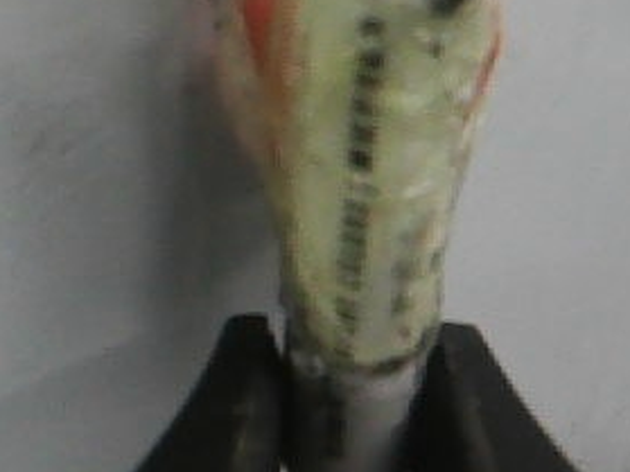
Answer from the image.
[request] What's the range from the camera to the surface at 48,312? Round it.
[reply] 12 cm
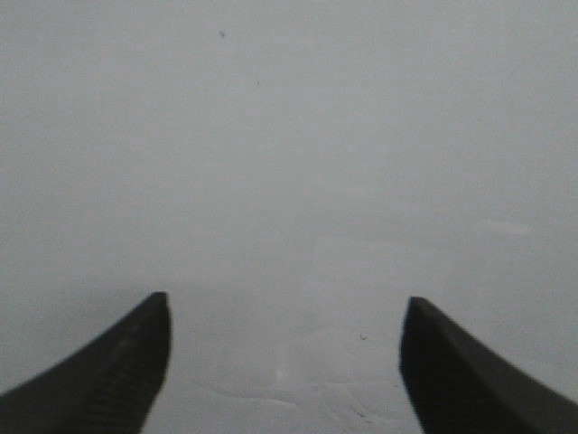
[request] What's the range from the camera to the surface at 311,81? Round it.
[reply] 21 cm
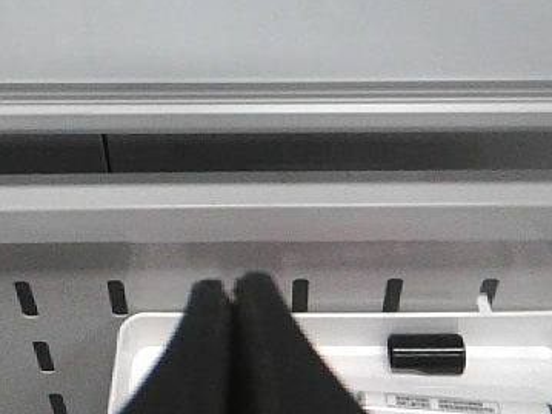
[request] What's the range from the camera to the surface at 222,260? Round it.
[reply] 36 cm
